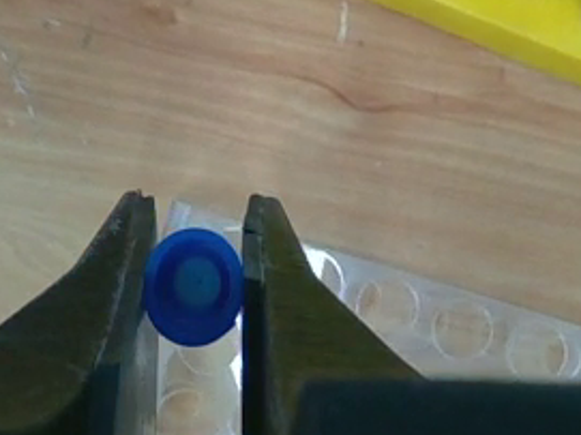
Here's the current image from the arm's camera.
(1) In terms of distance to the camera, which is greater: the spot at (322, 290) or the spot at (262, 1)?
Solution: the spot at (262, 1)
(2) Distance of the spot at (202, 433) from the lens, in cm?
Solution: about 24.6 centimeters
(3) How far would I have to move to get from the spot at (577, 226) to the spot at (350, 206) in a straight line, in cm?
Solution: about 6.5 centimeters
(4) whats closer to the camera the spot at (577, 226) or the spot at (179, 256)
Solution: the spot at (179, 256)
(5) Depth reading at the spot at (166, 116), in cm?
Solution: about 24.6 centimeters
(6) How far from the spot at (166, 116) is the spot at (179, 256), in cm?
Solution: about 13.3 centimeters
(7) the depth at the spot at (350, 206), in cm?
Solution: about 25.4 centimeters
(8) Any idea how far the spot at (322, 290) is from the spot at (262, 1), in cm?
Solution: about 16.2 centimeters
